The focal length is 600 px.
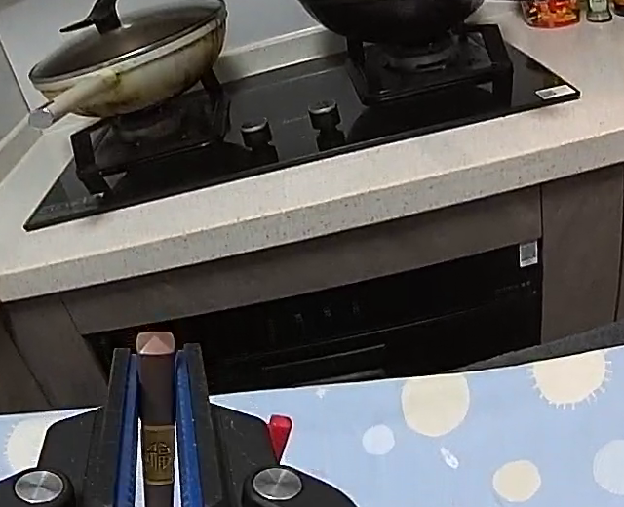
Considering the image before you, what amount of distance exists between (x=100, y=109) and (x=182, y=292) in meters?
0.299

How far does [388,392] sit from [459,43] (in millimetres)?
601

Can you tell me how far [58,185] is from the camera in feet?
2.783

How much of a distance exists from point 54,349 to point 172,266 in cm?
22.6

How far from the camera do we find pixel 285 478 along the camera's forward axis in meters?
0.080

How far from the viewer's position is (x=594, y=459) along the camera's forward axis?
372mm

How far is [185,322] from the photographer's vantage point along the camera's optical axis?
0.727 metres

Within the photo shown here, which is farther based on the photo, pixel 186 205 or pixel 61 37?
pixel 61 37

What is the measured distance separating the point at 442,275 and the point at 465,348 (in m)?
0.126

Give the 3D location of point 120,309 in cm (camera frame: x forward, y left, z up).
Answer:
(70.9, 23.1, -7.0)

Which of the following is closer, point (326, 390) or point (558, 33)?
point (326, 390)

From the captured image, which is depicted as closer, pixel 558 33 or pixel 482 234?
pixel 482 234

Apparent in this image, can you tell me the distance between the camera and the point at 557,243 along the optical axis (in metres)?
0.701

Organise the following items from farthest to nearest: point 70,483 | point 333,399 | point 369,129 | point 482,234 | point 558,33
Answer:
point 558,33, point 369,129, point 482,234, point 333,399, point 70,483

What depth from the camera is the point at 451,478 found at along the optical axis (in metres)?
0.392

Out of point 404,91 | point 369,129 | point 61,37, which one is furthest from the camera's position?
point 61,37

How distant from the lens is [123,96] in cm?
76.7

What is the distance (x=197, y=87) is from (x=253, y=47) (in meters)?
0.255

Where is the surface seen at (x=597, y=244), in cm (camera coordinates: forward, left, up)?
(70.6, -36.5, 0.7)

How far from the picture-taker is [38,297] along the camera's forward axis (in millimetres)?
690

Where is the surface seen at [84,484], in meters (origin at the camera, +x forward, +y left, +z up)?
(0.077, 0.031, -0.034)

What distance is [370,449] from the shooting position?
0.425 metres

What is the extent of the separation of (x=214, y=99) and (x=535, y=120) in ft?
1.644
